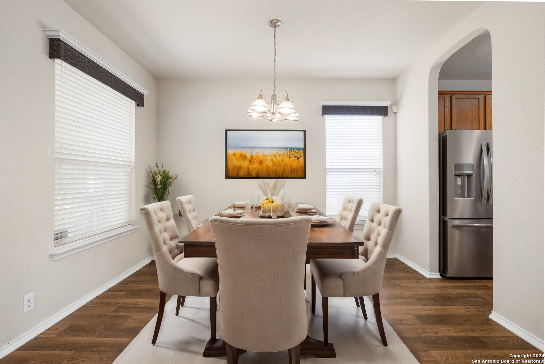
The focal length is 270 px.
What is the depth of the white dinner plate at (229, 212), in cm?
251.0
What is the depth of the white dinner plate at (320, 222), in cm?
214.6
